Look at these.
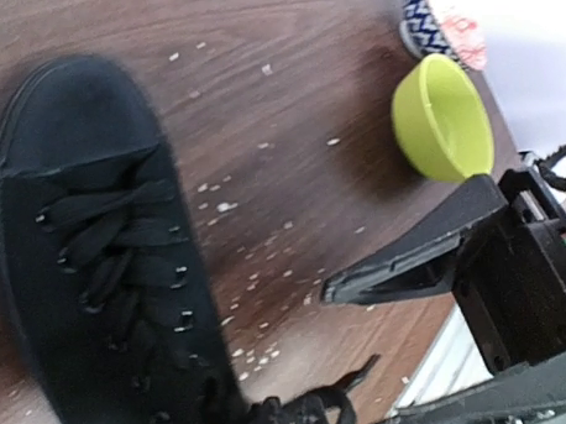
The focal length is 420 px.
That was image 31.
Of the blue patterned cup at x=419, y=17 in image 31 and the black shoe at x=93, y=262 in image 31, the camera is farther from the blue patterned cup.
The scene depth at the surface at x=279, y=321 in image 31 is 23.1 centimetres.
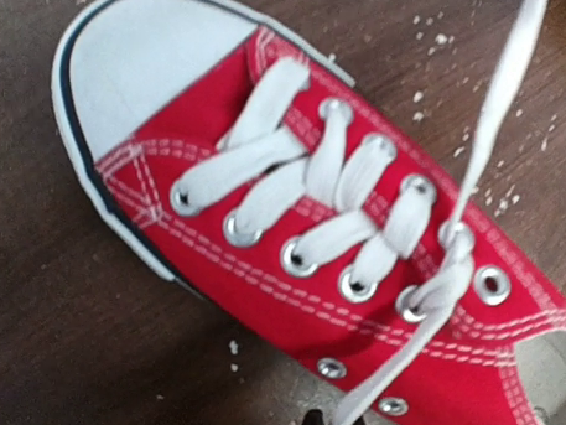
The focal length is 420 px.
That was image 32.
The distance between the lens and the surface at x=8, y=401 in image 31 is 13.7 centimetres.
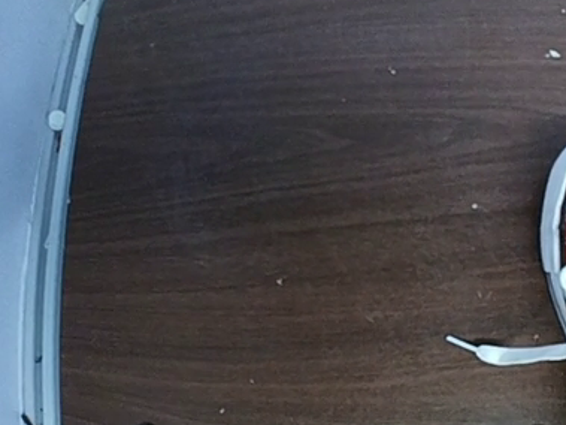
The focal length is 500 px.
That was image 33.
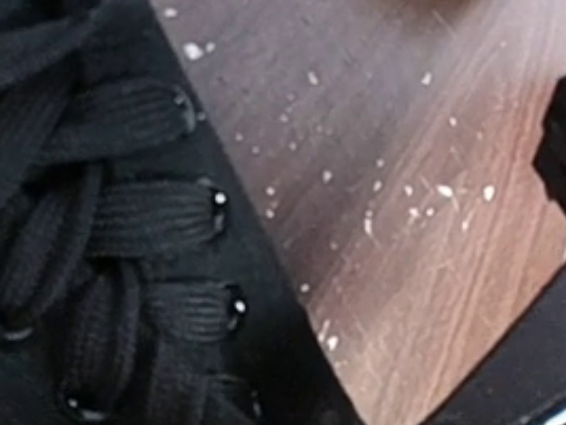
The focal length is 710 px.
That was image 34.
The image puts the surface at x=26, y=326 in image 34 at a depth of 9.2 centimetres.
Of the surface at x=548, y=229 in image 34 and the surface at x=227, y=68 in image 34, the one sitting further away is the surface at x=548, y=229 in image 34.
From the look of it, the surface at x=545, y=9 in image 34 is 35.3 centimetres from the camera.
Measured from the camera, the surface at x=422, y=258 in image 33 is 29.4 centimetres away.
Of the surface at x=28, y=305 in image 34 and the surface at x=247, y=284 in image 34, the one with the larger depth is the surface at x=247, y=284 in image 34.
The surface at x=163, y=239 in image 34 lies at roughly 10.1 centimetres from the camera.
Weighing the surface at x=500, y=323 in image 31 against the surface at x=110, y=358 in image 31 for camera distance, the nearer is the surface at x=110, y=358 in image 31.
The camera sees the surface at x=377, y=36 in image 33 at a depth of 34.5 centimetres.
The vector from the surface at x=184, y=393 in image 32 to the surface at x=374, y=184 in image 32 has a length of 9.6 centimetres.
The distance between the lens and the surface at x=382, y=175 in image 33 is 31.3 centimetres.
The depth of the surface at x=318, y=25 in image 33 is 35.3 centimetres.
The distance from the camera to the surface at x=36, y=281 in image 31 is 13.0 centimetres.
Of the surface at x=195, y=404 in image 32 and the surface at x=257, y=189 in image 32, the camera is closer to the surface at x=257, y=189 in image 32.
